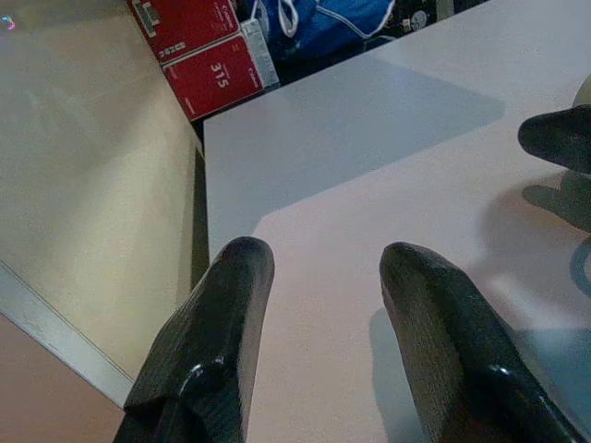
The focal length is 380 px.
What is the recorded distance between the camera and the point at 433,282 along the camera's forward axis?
0.240ft

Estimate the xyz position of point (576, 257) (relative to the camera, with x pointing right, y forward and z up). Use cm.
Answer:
(14.9, 20.0, -1.9)

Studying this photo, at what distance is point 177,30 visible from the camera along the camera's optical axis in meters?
0.633

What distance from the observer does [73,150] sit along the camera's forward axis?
25.7 cm

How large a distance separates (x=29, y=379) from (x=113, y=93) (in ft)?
0.970

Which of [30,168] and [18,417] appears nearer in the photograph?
[18,417]

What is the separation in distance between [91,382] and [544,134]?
24.7cm

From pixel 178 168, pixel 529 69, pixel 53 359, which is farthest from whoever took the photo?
pixel 178 168

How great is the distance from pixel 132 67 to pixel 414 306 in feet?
1.725

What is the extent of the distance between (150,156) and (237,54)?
0.356m

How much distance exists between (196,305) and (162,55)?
27.01 inches

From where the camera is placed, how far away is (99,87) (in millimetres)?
348

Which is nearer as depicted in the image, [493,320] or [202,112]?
[493,320]

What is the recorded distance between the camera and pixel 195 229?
0.449 meters

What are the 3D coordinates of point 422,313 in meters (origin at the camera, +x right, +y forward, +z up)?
(0.024, 0.074, -0.018)

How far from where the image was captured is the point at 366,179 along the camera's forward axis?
1.087 ft

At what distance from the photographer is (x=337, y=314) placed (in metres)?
0.226

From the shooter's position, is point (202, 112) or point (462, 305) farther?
point (202, 112)

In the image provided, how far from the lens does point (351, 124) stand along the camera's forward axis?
43.3 cm

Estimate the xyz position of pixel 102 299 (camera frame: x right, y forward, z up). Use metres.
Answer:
(-0.114, 0.217, -0.045)

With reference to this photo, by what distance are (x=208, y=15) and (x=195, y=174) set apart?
286 millimetres

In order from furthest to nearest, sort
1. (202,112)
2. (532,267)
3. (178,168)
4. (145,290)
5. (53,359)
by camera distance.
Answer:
(202,112), (178,168), (145,290), (532,267), (53,359)

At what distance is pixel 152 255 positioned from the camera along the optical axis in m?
0.308
